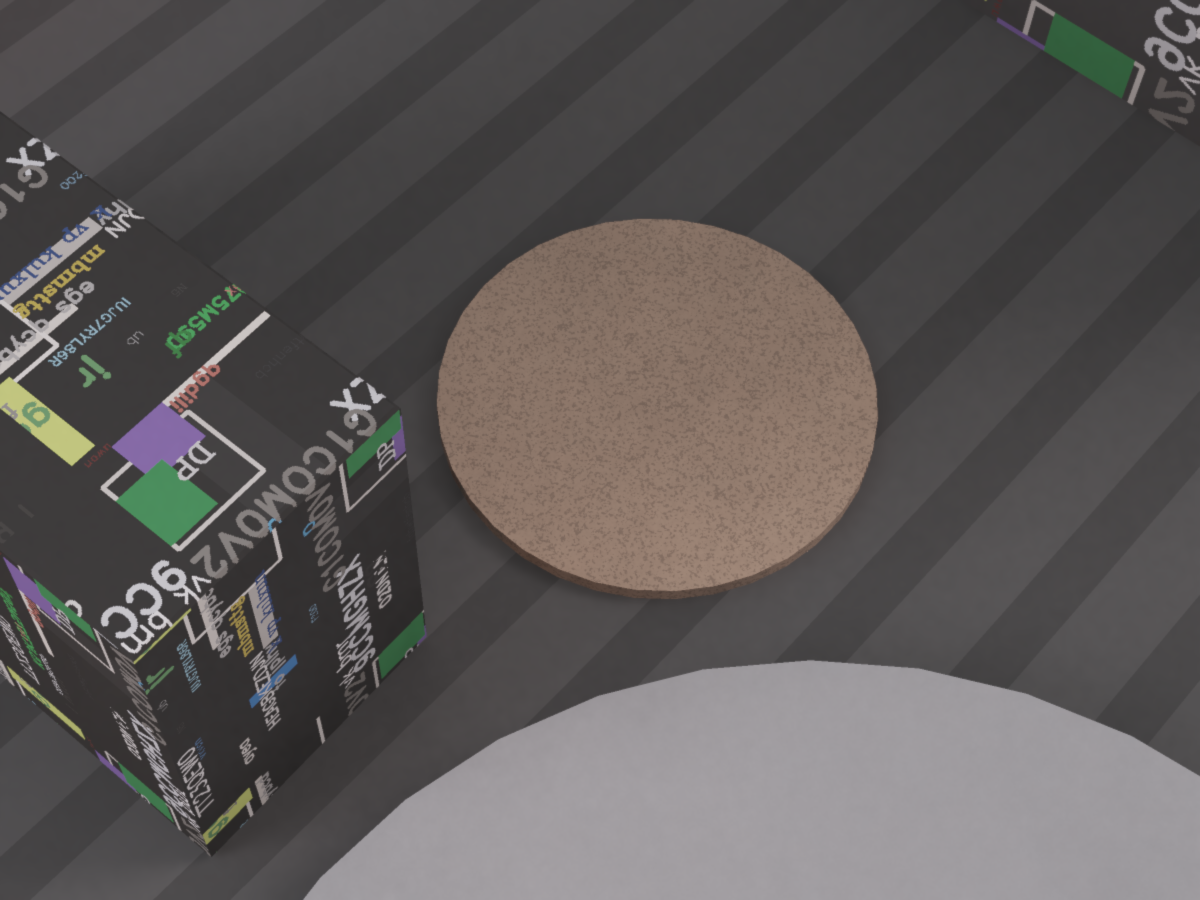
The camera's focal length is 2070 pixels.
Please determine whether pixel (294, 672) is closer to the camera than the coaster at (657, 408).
yes
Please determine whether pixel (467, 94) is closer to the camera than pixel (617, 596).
no
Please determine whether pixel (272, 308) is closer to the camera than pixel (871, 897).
no
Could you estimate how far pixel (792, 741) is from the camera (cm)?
The estimated depth of pixel (792, 741) from the camera is 43.0 cm.
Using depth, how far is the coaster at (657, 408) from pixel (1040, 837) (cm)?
The straight-line distance between the coaster at (657, 408) and pixel (1040, 837) is 13.3 cm.
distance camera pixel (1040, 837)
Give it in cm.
Seen from the camera, pixel (1040, 837) lies at a depth of 42.3 cm.
